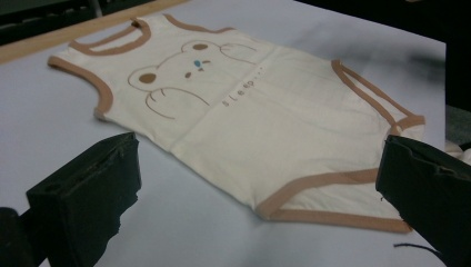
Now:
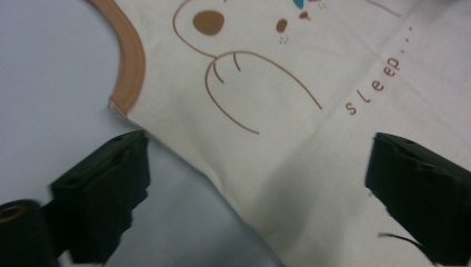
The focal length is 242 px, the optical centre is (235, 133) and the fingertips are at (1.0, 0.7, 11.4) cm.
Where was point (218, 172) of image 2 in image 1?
[152, 134]
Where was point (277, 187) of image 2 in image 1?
[184, 136]
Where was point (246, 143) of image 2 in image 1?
[168, 122]
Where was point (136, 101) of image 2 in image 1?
[108, 111]
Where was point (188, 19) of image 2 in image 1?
[136, 78]
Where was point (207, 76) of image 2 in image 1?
[146, 99]
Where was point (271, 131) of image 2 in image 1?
[181, 117]
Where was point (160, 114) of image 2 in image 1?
[121, 114]
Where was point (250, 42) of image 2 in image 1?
[170, 83]
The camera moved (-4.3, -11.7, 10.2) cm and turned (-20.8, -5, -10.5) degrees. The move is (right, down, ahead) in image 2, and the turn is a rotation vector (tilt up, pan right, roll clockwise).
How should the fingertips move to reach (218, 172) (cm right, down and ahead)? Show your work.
In image 1: (152, 134)
Lens distortion: small
Corrected for the turn = (152, 134) rotated by (20.8, 5, 10.5) degrees = (179, 29)
Disparity in y = 29 - 172 = -143 px
Pixels from centre = 29 - 133 = -104 px
Depth = (focal length * move down - pixels from centre * move ahead) / disparity = (242 * (-11.7) - (-104) * 10.2) / (-143) = (-2831.4 - (-1060.8)) / (-143) = -1770.6 / (-143) = 12.4 cm
Right of the camera = (x - centre x) * depth / focal length = (218 - 235) * 12.4 / 242 = -0.9 cm
Down from the camera = (y - centre y) * depth / focal length = (172 - 133) * 12.4 / 242 = 2.0 cm
Offset = (right, down, depth) - fingertips = (-0.9, 2.0, 12.4) - (1.0, 0.7, 11.4) = (-1.9, 1.3, 1.0) cm
Would the fingertips close on that exact spot? maybe
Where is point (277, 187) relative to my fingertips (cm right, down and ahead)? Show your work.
In image 1: (184, 136)
Lens distortion: small
Corrected for the turn = (184, 136) rotated by (20.8, 5, 10.5) degrees = (212, 37)
Disparity in y = 37 - 187 = -150 px
Pixels from centre = 37 - 133 = -96 px
Depth = (focal length * move down - pixels from centre * move ahead) / disparity = (242 * (-11.7) - (-96) * 10.2) / (-150) = (-2831.4 - (-979.2)) / (-150) = -1852.2 / (-150) = 12.3 cm
Right of the camera = (x - centre x) * depth / focal length = (277 - 235) * 12.3 / 242 = 2.1 cm
Down from the camera = (y - centre y) * depth / focal length = (187 - 133) * 12.3 / 242 = 2.7 cm
Offset = (right, down, depth) - fingertips = (2.1, 2.7, 12.3) - (1.0, 0.7, 11.4) = (1.1, 2.0, 0.9) cm
Would the fingertips close on that exact spot? no
